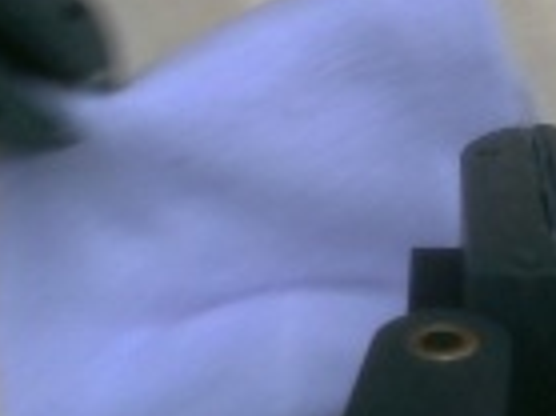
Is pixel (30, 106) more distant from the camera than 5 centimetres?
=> Yes.
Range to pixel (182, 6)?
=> Around 17.4 centimetres.
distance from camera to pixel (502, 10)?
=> Around 16.5 centimetres.
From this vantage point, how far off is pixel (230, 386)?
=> About 11.5 centimetres from the camera.
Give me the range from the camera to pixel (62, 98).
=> I'd estimate 12.0 centimetres.
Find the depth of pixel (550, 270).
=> It's roughly 7.4 centimetres from the lens.
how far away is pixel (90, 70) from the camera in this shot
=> The depth is 12.0 centimetres.
